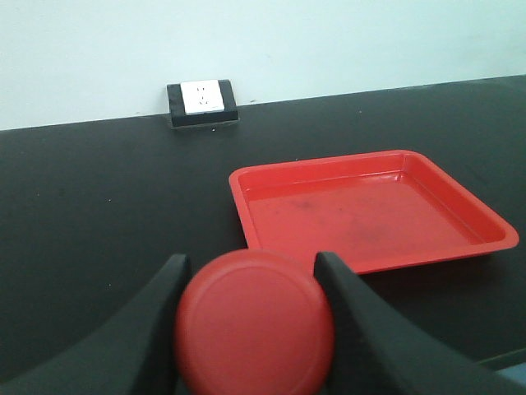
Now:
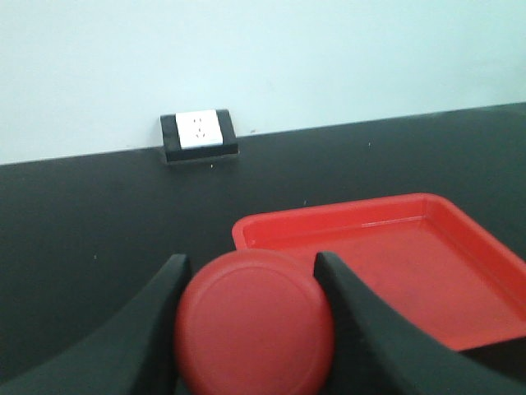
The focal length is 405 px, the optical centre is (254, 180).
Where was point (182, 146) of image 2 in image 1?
[187, 113]
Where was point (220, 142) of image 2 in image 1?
[222, 109]
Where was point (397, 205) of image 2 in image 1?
[377, 159]
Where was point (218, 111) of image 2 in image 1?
[220, 81]
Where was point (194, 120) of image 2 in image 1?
[197, 89]
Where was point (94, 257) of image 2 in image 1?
[110, 201]
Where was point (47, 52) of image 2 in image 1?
[63, 24]
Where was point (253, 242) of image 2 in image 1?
[248, 190]
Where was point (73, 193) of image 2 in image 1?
[89, 152]
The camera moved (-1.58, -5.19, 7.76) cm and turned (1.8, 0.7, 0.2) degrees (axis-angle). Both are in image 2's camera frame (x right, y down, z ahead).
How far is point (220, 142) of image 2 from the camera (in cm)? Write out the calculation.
Same point in image 1: (222, 109)
Lens distortion: small
With the camera's turn undone = (222, 109) rotated by (-1.8, -0.7, -0.2) degrees = (217, 122)
Parallax in y = 122 - 142 = -20 px
Pixels from centre = 122 - 180 = -58 px
Depth = (focal length * move down - pixels from centre * move ahead) / parallax = (405 * (-5.19) - (-58) * 7.76) / (-20) = (-2101.95 - (-450.08)) / (-20) = -1651.87 / (-20) = 82.6 cm
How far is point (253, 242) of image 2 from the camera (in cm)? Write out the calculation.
Same point in image 1: (248, 190)
Lens distortion: small
With the camera's turn undone = (248, 190) rotated by (-1.8, -0.7, -0.2) degrees = (243, 203)
Parallax in y = 203 - 242 = -39 px
Pixels from centre = 203 - 180 = 23 px
Depth = (focal length * move down - pixels from centre * move ahead) / parallax = (405 * (-5.19) - 23 * 7.76) / (-39) = (-2101.95 - 178.48) / (-39) = -2280.43 / (-39) = 58.5 cm
